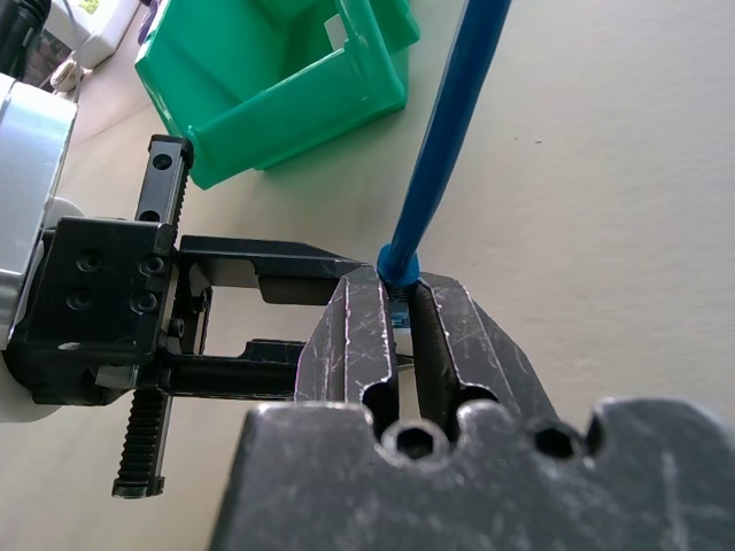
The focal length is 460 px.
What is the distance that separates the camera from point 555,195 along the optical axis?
0.471ft

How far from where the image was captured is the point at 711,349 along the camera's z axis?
10.5 centimetres

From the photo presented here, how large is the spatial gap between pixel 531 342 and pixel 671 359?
3.4 centimetres

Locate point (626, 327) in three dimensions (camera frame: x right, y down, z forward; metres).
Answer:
(0.070, 0.014, 0.117)

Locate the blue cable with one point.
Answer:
(442, 137)

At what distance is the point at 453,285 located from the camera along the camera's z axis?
0.093m

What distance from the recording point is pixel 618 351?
0.116m

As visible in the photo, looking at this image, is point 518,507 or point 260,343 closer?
point 518,507

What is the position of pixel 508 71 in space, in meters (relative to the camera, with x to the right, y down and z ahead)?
(0.059, -0.081, 0.177)

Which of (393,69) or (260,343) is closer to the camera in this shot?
(260,343)

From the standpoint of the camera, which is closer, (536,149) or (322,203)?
(536,149)

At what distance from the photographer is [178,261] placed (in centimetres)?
13.2

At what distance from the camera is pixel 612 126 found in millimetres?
142

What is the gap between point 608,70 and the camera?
151 mm

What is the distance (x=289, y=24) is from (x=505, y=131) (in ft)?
0.707

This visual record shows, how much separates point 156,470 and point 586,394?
0.117 m

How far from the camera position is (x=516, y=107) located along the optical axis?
0.167m

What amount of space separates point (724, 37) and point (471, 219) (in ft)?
0.296
